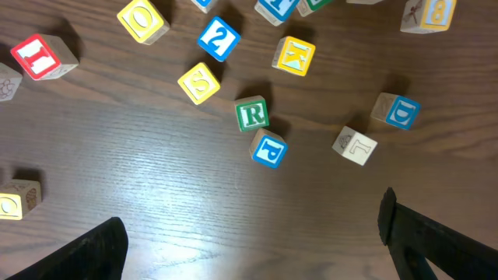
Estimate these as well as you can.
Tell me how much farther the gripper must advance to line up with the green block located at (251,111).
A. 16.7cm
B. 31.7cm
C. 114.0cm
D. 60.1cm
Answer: A
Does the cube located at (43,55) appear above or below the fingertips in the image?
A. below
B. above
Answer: B
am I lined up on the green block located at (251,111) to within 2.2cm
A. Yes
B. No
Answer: A
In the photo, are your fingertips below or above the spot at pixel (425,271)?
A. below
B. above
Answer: B
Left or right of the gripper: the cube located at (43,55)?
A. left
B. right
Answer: A
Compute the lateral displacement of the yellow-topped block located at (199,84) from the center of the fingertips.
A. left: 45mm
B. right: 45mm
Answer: A
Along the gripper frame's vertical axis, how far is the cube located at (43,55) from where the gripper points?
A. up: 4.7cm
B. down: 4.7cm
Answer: A
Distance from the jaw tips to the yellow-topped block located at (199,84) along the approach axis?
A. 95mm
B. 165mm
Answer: B
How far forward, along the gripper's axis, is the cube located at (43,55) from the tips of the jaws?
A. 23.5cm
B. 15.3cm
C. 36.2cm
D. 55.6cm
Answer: B
